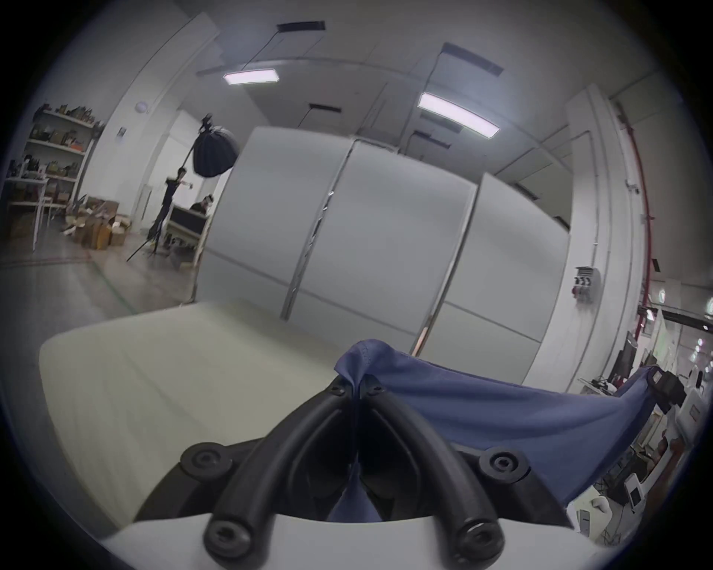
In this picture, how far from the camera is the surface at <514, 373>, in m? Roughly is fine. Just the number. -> 1.46
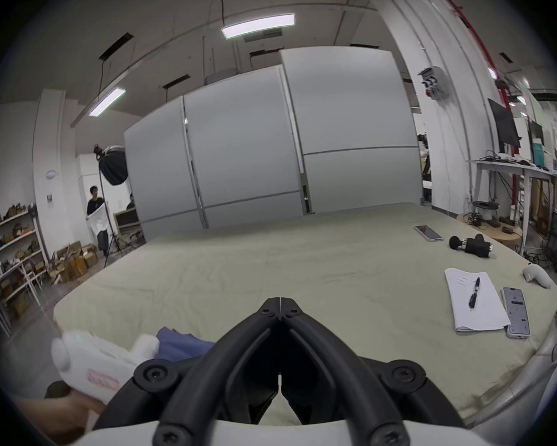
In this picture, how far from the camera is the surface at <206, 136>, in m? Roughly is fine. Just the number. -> 1.50
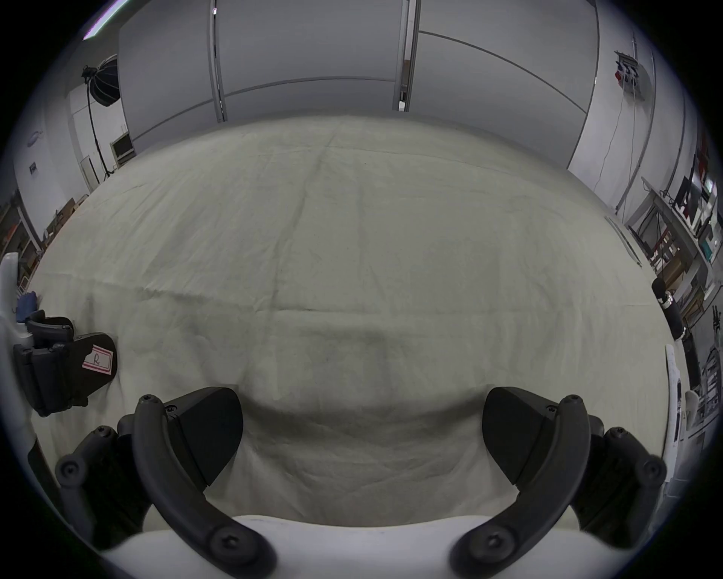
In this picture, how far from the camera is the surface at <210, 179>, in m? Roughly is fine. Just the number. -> 0.17
